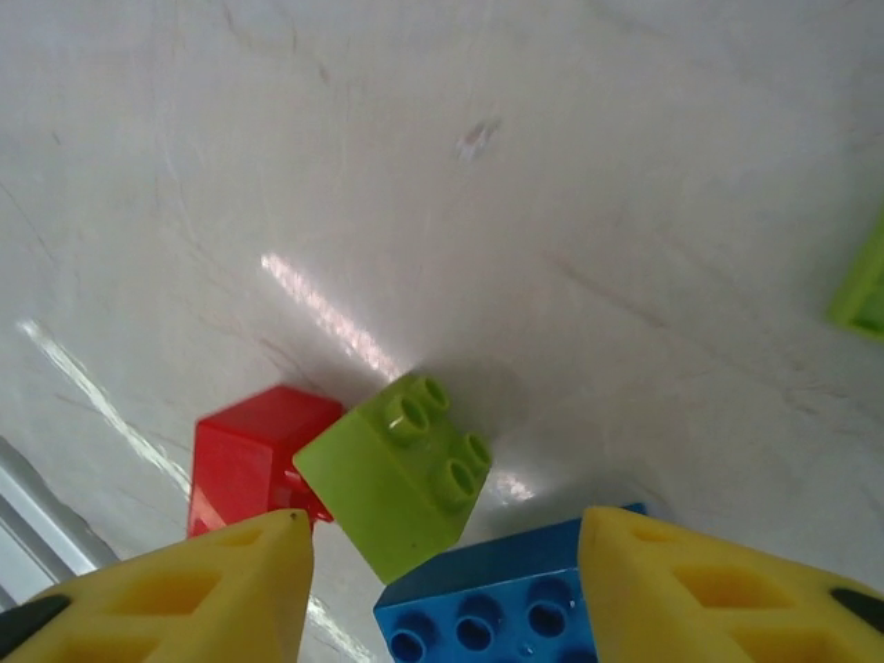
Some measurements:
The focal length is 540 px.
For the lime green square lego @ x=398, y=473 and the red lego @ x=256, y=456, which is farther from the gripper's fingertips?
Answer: red lego
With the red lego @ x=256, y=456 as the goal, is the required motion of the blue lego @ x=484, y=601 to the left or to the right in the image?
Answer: left
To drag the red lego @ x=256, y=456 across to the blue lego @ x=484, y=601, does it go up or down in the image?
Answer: down
